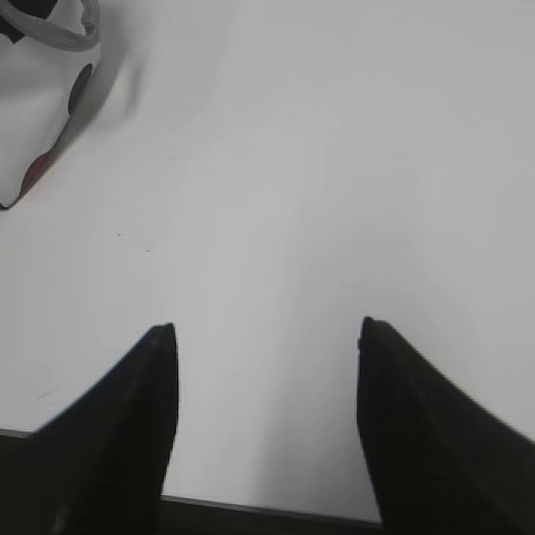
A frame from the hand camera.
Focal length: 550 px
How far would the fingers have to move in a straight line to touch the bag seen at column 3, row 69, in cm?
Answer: 36.7
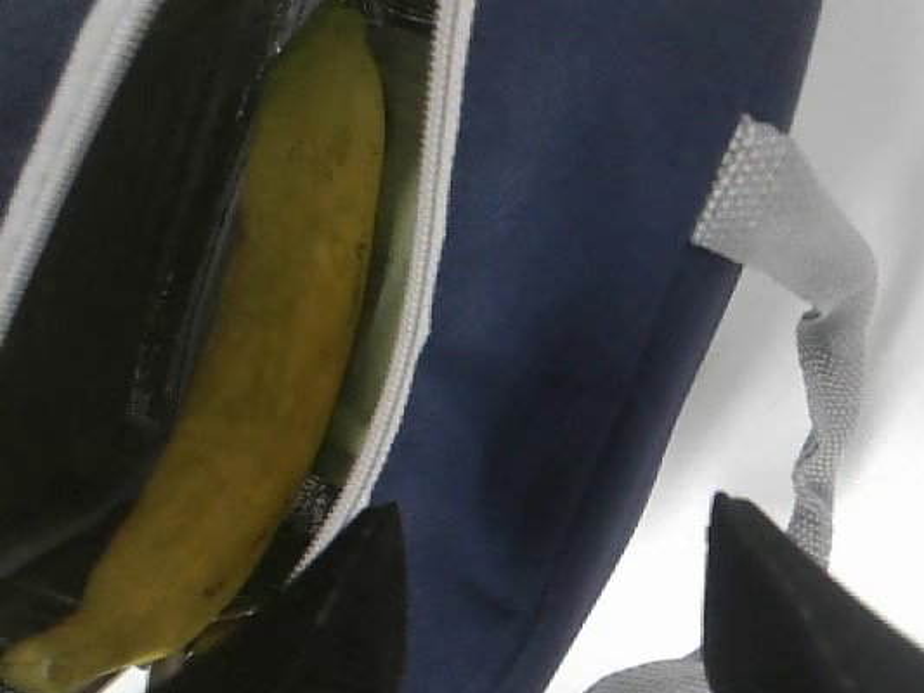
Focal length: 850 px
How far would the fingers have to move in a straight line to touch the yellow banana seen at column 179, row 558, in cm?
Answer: 14.4
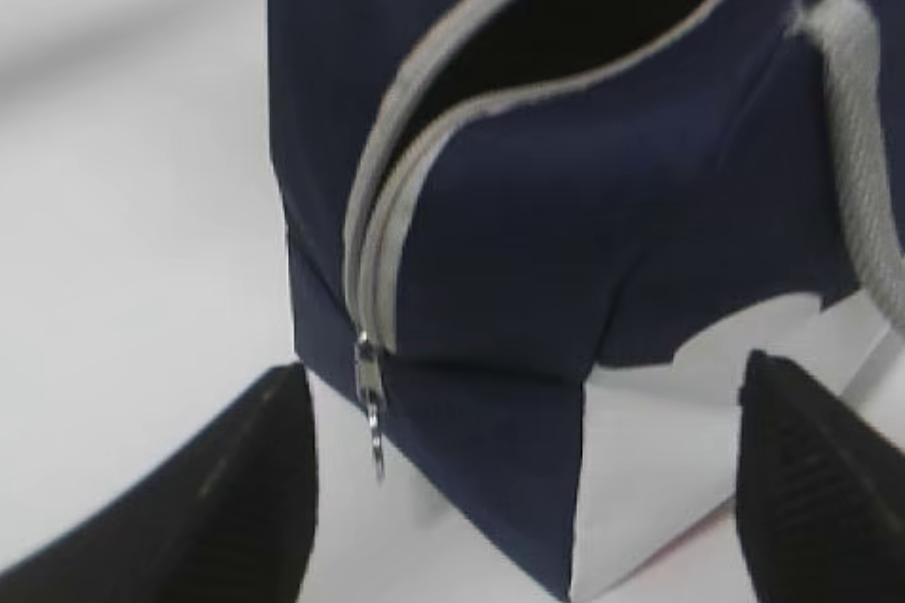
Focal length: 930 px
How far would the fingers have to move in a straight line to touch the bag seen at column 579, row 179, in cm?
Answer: 6.9
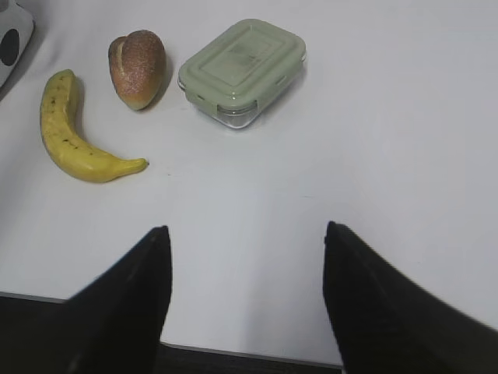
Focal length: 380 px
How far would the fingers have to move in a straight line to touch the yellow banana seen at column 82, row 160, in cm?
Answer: 32.4
